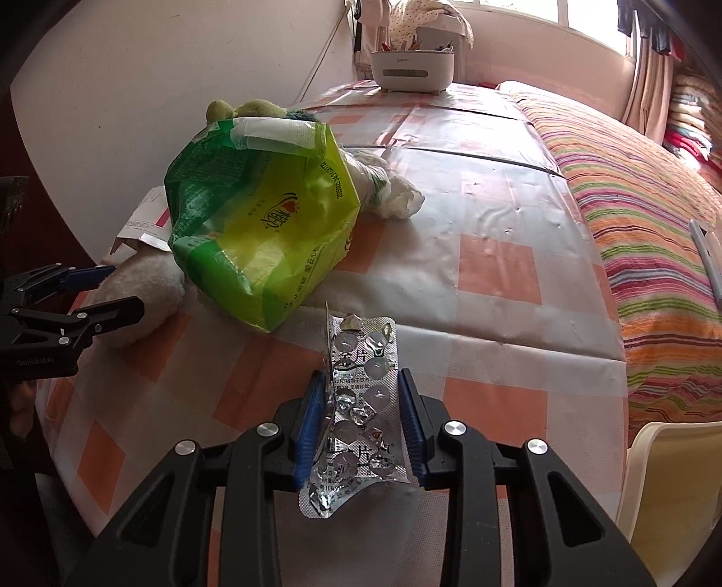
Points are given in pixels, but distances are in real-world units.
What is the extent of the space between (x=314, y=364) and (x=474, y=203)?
184 millimetres

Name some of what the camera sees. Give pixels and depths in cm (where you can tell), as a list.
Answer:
- green bag [257,226]: 12.8 cm
- striped bedspread [654,226]
- empty silver blister pack [361,407]: 11.0 cm

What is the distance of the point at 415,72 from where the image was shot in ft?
1.542

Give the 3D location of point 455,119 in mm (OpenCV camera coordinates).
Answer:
(159, -314, 367)

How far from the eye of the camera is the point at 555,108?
1.658 ft

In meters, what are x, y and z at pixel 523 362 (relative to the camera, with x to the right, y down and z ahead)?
(0.087, 0.029, 0.127)

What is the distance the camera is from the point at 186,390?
13.9 cm

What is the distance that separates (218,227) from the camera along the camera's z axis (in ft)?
0.393

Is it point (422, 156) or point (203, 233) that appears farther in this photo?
point (422, 156)

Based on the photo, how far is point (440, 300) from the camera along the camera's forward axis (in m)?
0.157

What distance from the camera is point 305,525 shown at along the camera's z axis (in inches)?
3.67

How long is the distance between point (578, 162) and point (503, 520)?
477 mm

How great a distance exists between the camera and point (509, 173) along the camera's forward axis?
0.245 m

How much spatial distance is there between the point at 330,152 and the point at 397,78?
1.986 feet

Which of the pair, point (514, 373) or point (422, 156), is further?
point (422, 156)

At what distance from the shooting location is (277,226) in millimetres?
131

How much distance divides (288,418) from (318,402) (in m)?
0.015
